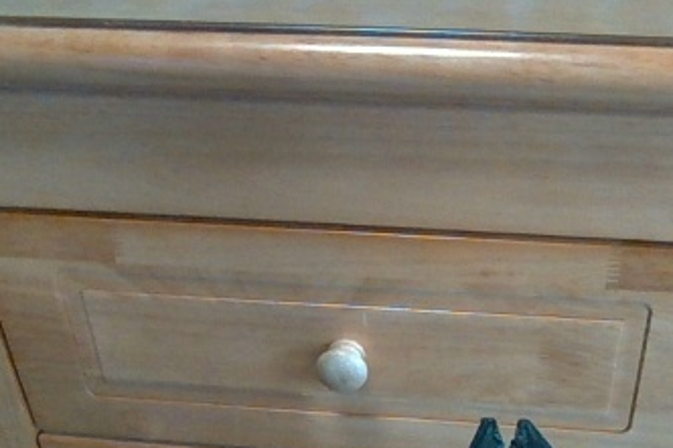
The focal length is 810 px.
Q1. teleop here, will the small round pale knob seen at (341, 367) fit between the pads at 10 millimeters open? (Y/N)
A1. N

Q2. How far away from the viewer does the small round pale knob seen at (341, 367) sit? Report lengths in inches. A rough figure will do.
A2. 15 inches

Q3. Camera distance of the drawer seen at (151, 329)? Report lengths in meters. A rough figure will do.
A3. 0.41 meters

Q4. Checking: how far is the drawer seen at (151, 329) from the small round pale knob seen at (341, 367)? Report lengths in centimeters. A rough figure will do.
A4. 10 centimeters

